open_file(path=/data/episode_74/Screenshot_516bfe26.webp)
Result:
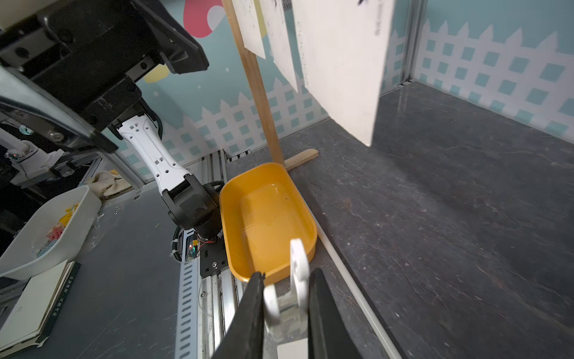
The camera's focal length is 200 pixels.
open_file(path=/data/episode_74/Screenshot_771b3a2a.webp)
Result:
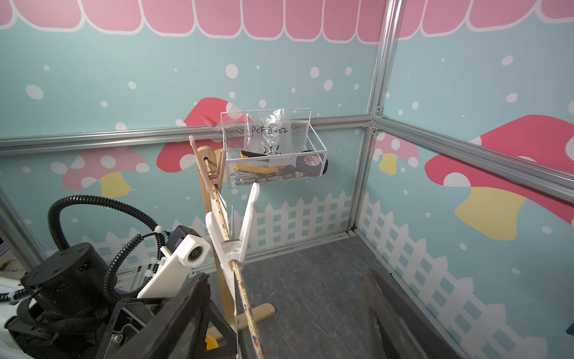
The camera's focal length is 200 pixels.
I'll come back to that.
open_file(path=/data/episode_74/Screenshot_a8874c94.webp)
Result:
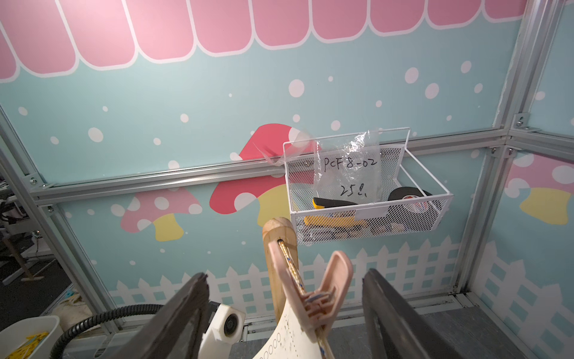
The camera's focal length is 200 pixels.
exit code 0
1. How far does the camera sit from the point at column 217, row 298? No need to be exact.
0.57 meters
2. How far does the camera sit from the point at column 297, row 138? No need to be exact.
0.42 meters
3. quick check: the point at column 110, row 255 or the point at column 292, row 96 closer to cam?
the point at column 292, row 96
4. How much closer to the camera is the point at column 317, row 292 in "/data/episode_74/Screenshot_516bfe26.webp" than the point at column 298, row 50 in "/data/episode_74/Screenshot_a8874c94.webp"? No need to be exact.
0.30 meters
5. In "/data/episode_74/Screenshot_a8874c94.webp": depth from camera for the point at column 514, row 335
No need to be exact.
0.48 meters
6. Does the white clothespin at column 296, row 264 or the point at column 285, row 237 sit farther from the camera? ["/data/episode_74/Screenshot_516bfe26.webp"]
the point at column 285, row 237
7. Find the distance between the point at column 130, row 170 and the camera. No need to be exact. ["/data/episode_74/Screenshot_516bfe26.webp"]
0.64 meters
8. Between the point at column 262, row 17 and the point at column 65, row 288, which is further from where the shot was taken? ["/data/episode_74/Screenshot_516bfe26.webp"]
the point at column 65, row 288
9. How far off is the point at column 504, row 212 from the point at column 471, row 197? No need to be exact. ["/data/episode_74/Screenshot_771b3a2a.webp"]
0.06 meters
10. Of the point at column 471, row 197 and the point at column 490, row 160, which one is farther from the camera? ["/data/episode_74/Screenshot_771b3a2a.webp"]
the point at column 471, row 197
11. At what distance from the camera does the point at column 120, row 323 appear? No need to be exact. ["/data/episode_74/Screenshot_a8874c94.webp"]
0.57 meters
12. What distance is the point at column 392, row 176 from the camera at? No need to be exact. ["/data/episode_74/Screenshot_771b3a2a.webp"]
0.65 meters
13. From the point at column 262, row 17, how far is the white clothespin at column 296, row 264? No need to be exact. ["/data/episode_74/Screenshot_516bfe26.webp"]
0.23 meters
